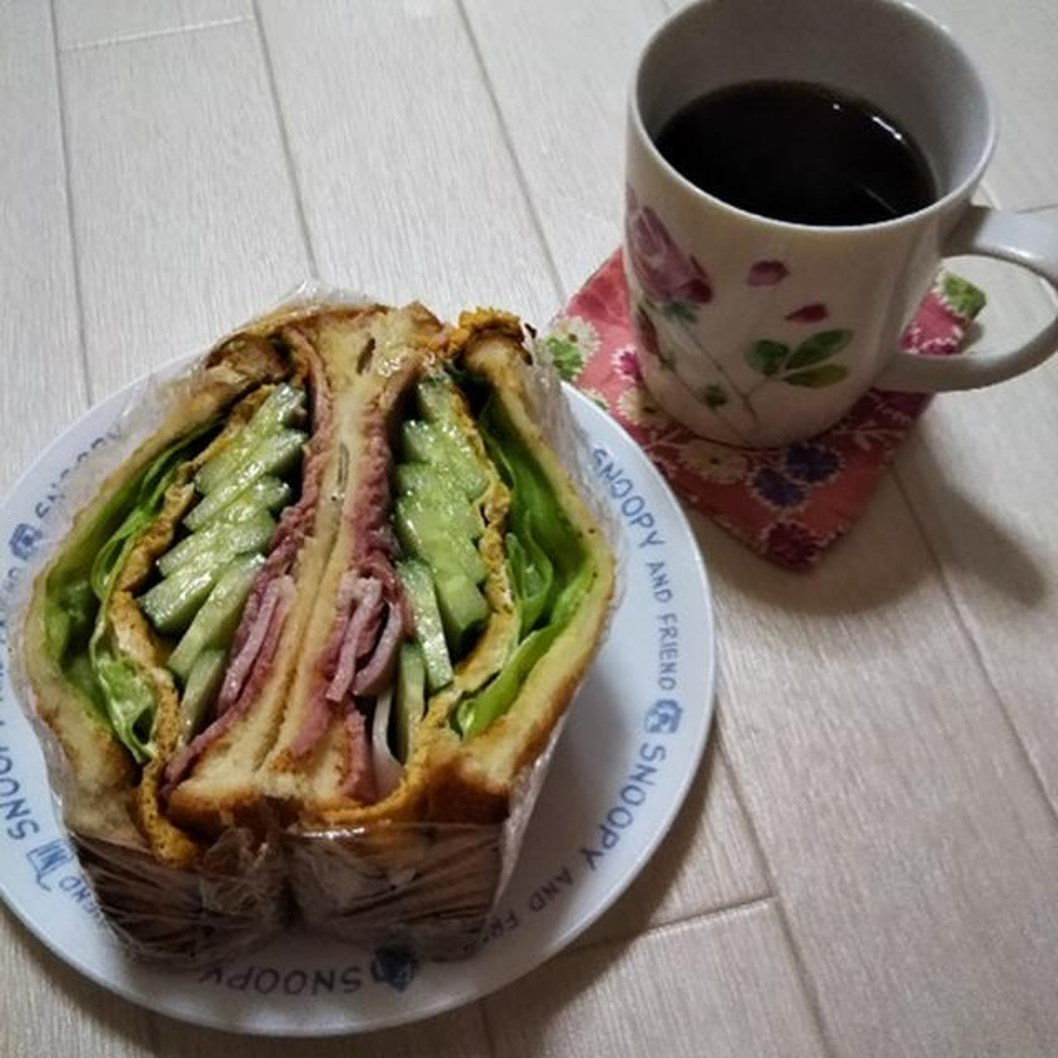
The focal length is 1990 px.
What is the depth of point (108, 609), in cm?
44.1
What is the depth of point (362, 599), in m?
0.44
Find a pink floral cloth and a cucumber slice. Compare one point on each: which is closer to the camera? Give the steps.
Pink floral cloth: at (752, 478), depth ~ 53.0 cm
Cucumber slice: at (215, 615), depth ~ 44.1 cm
Comparison: 44.1 < 53.0
Closer: cucumber slice
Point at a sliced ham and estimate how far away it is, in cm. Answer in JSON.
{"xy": [268, 579], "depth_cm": 44.8}
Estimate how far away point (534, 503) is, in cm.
45.8
